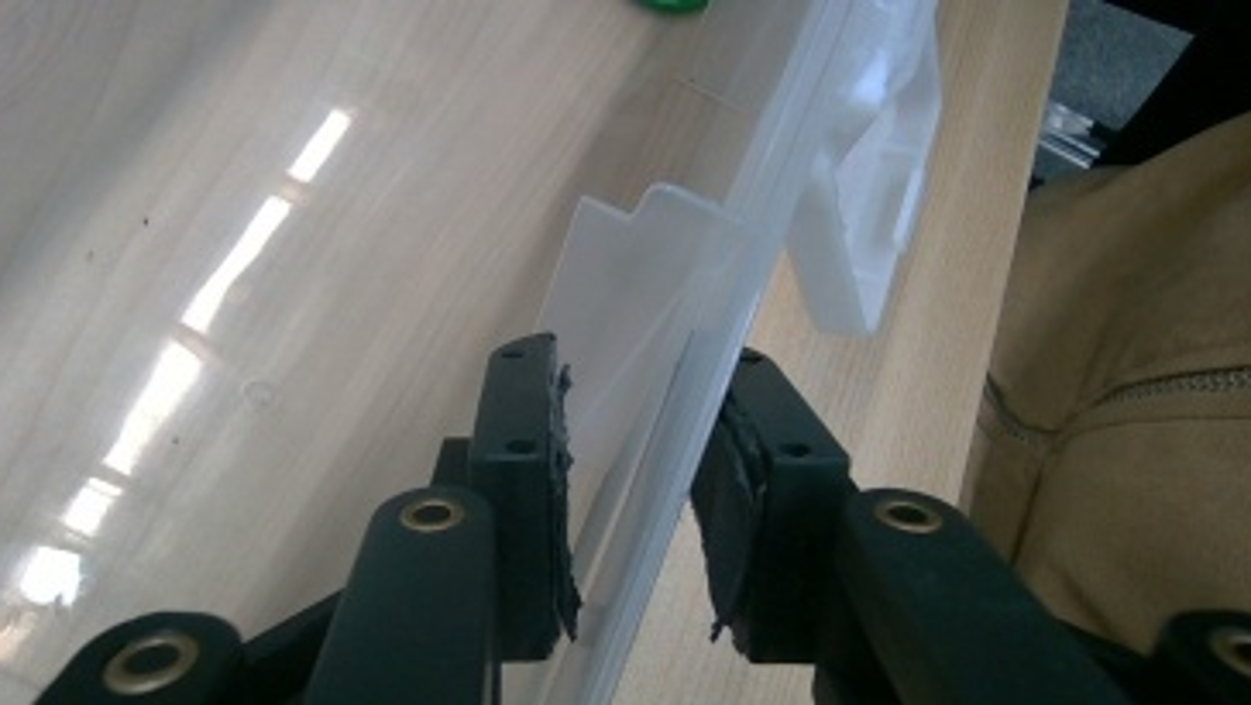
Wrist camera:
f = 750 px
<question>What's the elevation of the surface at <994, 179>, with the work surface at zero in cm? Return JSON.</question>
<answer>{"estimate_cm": 0.0}</answer>
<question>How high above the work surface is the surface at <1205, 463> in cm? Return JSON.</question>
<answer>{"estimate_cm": 3.2}</answer>
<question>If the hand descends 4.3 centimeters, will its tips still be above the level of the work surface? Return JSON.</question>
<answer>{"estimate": true}</answer>
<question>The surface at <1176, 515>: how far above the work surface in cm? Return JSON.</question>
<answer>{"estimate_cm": 2.7}</answer>
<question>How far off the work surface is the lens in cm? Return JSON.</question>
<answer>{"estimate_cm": 17.3}</answer>
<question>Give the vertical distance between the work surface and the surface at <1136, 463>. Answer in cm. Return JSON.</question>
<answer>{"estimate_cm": 1.8}</answer>
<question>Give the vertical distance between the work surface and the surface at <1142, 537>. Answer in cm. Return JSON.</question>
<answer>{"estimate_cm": 2.0}</answer>
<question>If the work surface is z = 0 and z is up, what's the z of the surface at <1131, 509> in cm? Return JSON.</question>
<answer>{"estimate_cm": 1.8}</answer>
